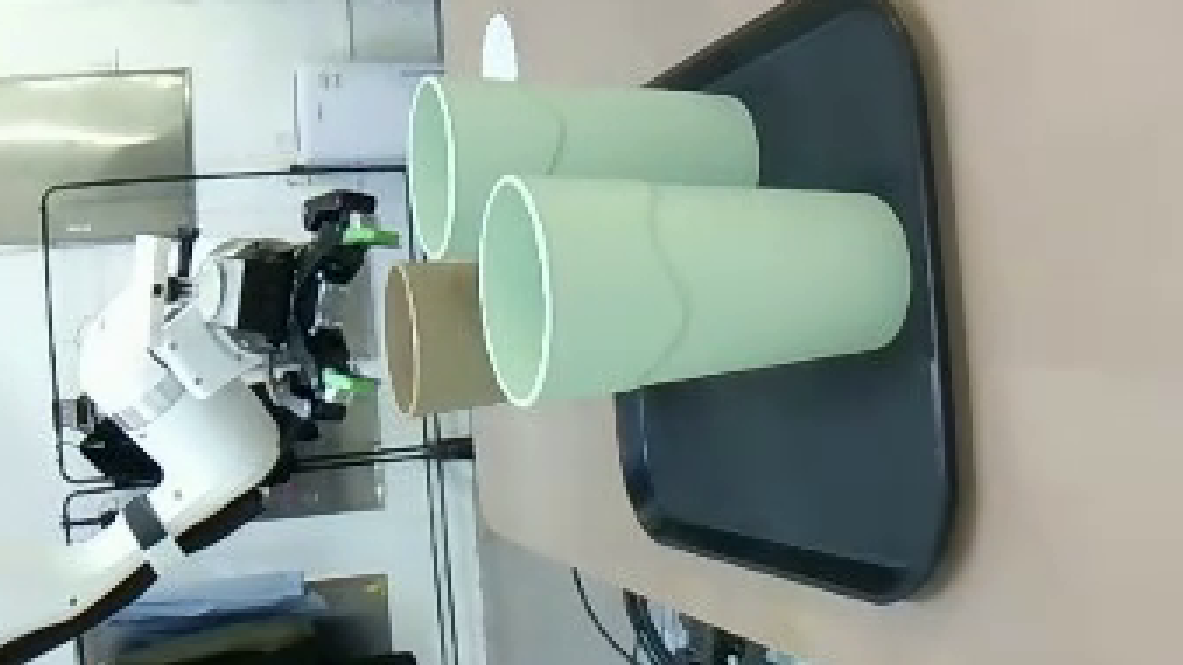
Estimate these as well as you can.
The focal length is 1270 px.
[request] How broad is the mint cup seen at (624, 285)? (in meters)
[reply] 0.071 meters
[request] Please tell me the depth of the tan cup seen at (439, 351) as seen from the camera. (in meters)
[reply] 0.667 meters
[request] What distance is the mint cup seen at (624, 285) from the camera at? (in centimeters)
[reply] 44.5 centimeters
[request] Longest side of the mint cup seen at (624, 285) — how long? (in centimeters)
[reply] 17.3 centimeters
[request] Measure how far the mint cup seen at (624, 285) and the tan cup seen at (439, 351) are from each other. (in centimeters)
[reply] 23.8 centimeters
